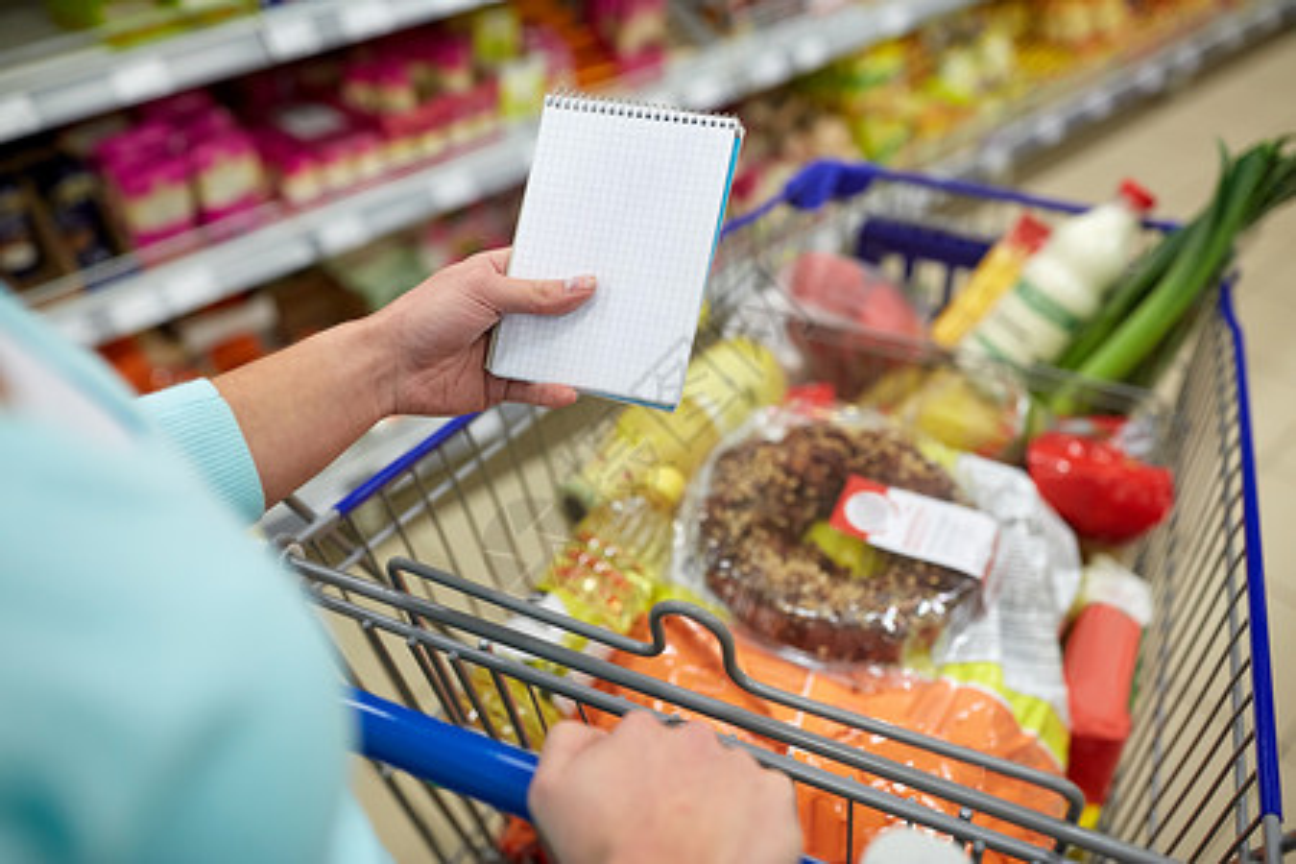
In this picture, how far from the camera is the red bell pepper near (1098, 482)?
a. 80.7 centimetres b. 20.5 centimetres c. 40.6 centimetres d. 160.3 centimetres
a

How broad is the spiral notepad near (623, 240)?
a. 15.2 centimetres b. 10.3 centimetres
b

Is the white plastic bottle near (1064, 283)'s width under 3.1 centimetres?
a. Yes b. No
b

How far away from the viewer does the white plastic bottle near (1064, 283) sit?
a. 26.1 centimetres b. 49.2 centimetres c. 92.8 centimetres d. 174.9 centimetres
c

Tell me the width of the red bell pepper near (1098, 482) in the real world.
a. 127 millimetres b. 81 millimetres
b

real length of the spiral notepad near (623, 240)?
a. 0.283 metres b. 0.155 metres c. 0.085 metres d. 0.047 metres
b

